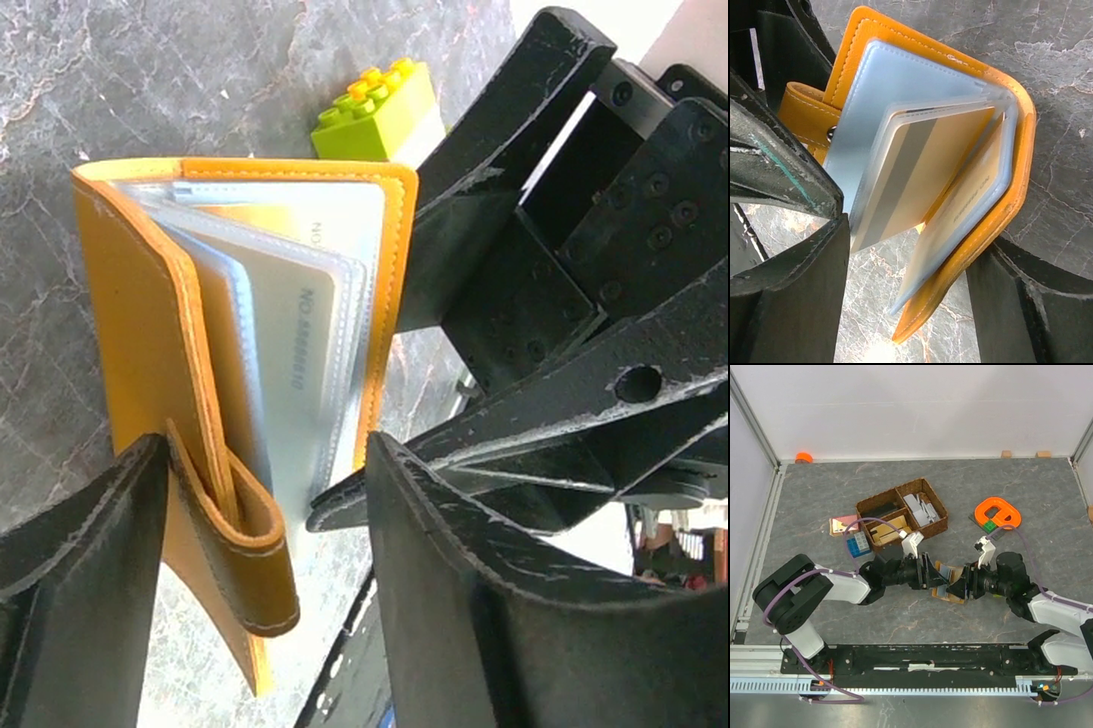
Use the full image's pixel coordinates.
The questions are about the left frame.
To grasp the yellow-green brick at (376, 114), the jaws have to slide right.
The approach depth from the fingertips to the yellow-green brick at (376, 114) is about 164 mm.
